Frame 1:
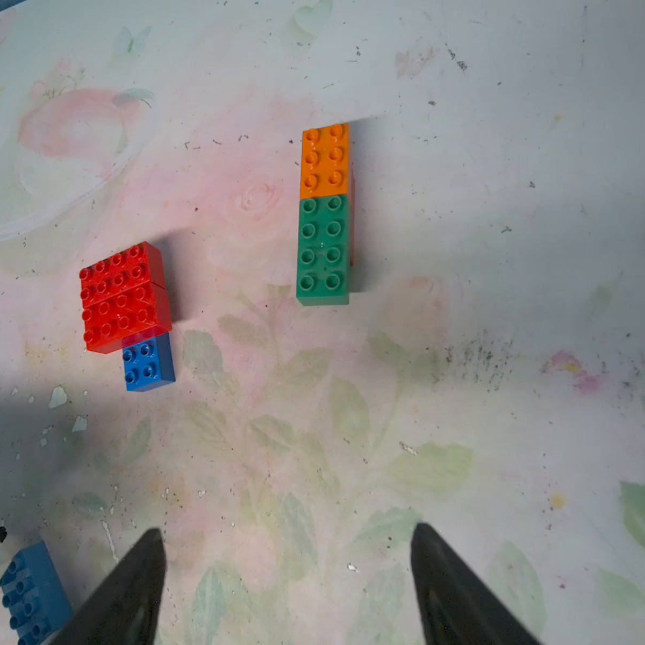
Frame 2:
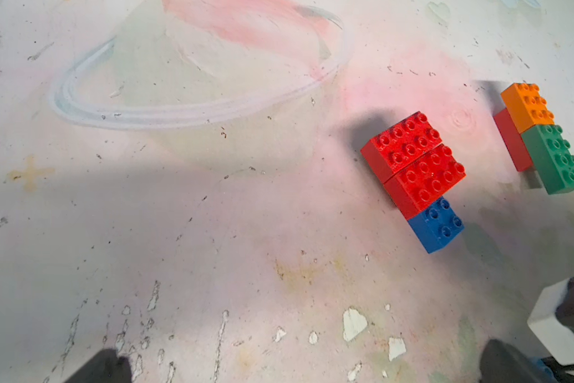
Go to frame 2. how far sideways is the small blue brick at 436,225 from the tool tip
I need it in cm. 10.2 right
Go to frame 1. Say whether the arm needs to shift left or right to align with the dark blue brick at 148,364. left
